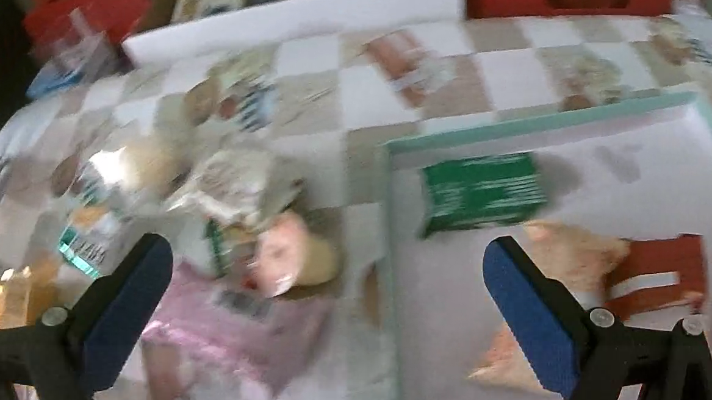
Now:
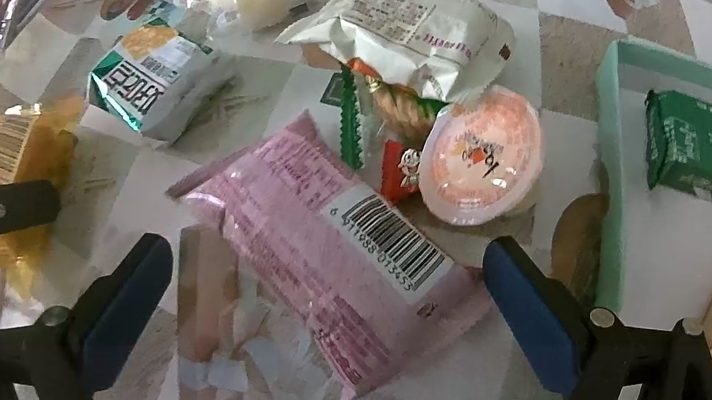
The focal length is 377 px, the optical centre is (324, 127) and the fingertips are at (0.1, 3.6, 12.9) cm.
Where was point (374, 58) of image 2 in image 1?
[214, 212]
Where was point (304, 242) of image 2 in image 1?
[204, 323]
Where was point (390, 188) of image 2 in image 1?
[247, 280]
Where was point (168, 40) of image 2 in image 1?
[102, 215]
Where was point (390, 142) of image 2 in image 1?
[242, 255]
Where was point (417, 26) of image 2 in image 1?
[234, 186]
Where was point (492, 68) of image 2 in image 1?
[285, 198]
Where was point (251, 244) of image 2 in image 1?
[179, 336]
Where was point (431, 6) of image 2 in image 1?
[244, 167]
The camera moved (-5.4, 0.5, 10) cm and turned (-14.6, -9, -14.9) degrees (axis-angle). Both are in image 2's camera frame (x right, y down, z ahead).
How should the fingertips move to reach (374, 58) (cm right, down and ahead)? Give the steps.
Match in image 1: (214, 212)
Lens distortion: too large to triangulate
Estimated depth ≈ 13.6 cm
Right of the camera = (x − centre x) × depth ÷ focal length = (374 − 324) × 13.6 ÷ 377 = 1.8 cm
Down from the camera = (y − centre y) × depth ÷ focal length = (58 − 127) × 13.6 ÷ 377 = -2.5 cm
From the fingertips = (right, down, depth) − fingertips = (1.8, -2.5, 13.6) − (0.1, 3.6, 12.9) = (1.7, -6.1, 0.7) cm
Between the fingers? no
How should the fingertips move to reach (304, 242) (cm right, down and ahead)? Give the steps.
Match in image 1: (204, 323)
Lens distortion: too large to triangulate
Estimated depth ≈ 10.8 cm
Right of the camera = (x − centre x) × depth ÷ focal length = (304 − 324) × 10.8 ÷ 377 = -0.6 cm
Down from the camera = (y − centre y) × depth ÷ focal length = (242 − 127) × 10.8 ÷ 377 = 3.3 cm
From the fingertips = (right, down, depth) − fingertips = (-0.6, 3.3, 10.8) − (0.1, 3.6, 12.9) = (-0.7, -0.3, -2.1) cm
Between the fingers? yes
